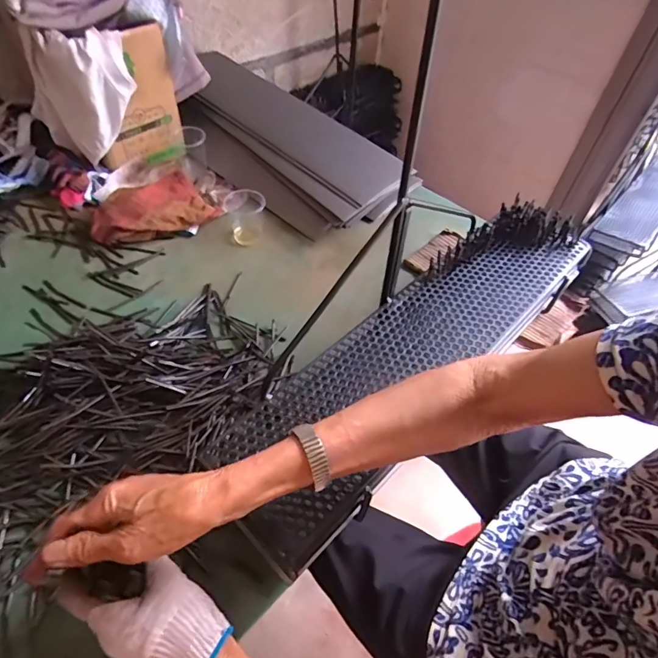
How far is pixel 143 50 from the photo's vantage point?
0.76 metres

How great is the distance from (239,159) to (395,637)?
2.676 feet

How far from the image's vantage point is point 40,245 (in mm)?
743

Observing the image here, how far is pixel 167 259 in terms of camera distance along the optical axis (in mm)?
740

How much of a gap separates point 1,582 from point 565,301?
0.80m

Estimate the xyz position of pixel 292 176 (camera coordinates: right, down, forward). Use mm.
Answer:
(-67, -279, 806)

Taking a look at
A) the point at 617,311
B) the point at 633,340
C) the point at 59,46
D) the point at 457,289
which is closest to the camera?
the point at 633,340

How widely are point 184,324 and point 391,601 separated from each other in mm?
444

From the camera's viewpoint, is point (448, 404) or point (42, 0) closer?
point (448, 404)

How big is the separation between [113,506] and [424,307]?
16.13 inches

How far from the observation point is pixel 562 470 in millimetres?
548

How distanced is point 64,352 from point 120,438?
143mm

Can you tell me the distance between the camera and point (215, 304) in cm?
67.2

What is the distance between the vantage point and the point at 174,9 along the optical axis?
783 mm

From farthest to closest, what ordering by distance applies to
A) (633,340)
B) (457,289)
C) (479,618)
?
1. (457,289)
2. (479,618)
3. (633,340)

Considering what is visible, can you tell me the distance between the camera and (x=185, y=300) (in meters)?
0.69

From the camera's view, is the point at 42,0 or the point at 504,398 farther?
the point at 42,0

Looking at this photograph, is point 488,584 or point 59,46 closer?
point 488,584

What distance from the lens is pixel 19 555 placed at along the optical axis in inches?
17.58

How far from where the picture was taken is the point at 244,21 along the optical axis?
1.21m

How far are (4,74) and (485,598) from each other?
120.7cm

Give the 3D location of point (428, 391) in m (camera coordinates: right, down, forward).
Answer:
(0.083, 0.052, 0.365)

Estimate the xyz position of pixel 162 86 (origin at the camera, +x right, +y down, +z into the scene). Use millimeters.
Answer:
(-312, -455, 826)
